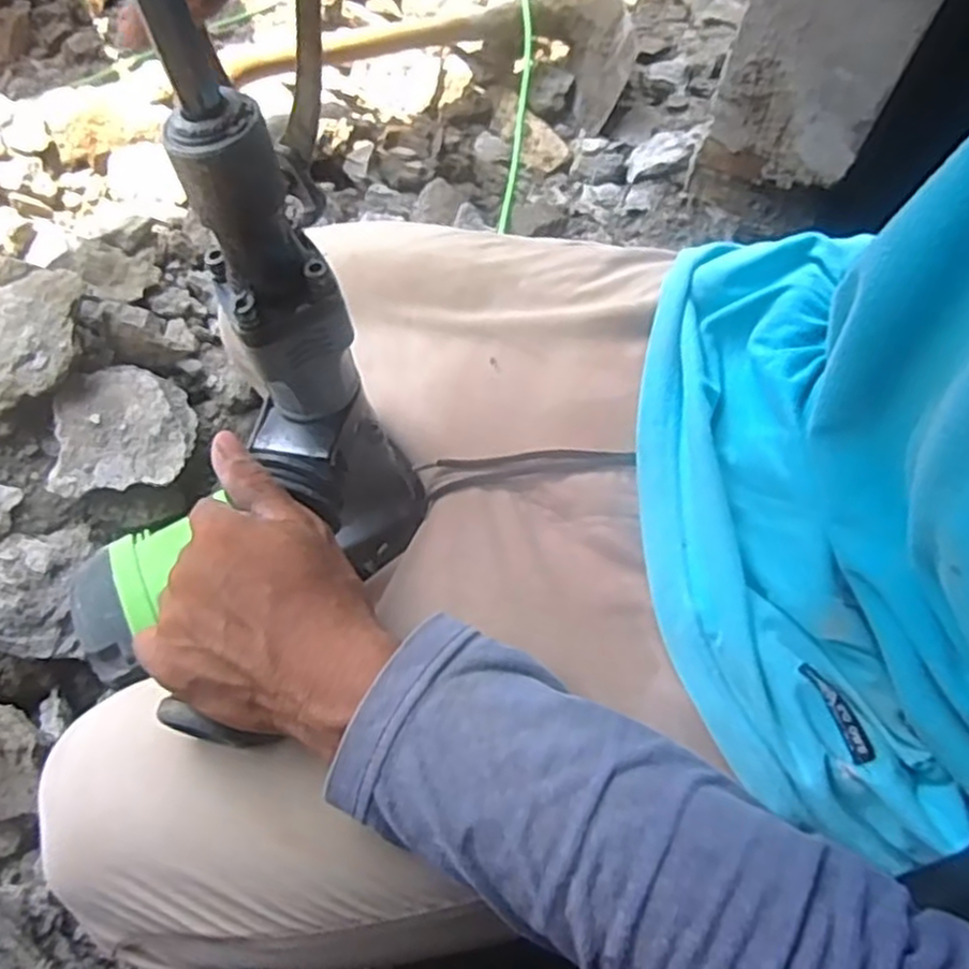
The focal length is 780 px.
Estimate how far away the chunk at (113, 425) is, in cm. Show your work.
Endpoints: (53, 430), (197, 430)
Actual size ≈ 12.1 cm
Apparent size = 197 - 53 = 144 px
Depth = focal length · actual size / apparent size = 780 · 12.1 / 144 = 65.5 cm
